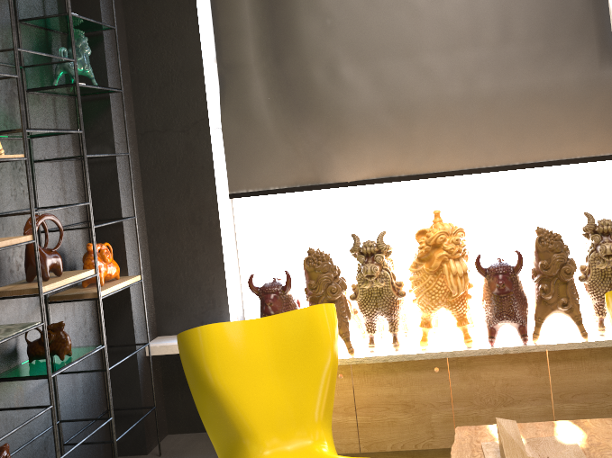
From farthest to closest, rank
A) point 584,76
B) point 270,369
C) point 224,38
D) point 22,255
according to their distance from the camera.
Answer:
point 224,38, point 584,76, point 22,255, point 270,369

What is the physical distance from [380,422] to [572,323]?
106cm

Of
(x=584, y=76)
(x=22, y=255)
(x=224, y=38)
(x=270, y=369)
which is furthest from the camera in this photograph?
(x=224, y=38)

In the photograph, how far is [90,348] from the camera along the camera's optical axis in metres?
3.80

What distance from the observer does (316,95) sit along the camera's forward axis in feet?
14.2

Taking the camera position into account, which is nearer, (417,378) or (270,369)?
(270,369)

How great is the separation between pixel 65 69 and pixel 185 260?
1.29 meters

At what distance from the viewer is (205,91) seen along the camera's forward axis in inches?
176

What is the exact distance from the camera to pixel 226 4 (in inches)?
173

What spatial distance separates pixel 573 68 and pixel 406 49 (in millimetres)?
888

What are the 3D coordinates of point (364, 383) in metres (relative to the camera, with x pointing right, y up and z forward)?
(0.28, -0.73, 3.85)

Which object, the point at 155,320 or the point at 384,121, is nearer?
the point at 384,121

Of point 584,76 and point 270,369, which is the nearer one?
point 270,369

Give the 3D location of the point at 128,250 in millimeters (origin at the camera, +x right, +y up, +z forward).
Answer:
(-952, -111, 4385)

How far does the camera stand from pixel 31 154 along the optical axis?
382 centimetres

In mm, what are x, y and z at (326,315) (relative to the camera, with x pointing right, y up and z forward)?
(85, -345, 3270)

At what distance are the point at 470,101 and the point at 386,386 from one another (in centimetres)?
155

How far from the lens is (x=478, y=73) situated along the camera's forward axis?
4.17 m

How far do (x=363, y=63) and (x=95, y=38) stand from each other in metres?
1.45

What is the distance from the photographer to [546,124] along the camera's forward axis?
413 cm

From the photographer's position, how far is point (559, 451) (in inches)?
117

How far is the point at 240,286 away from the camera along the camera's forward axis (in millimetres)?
4825

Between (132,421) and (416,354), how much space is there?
65.4 inches
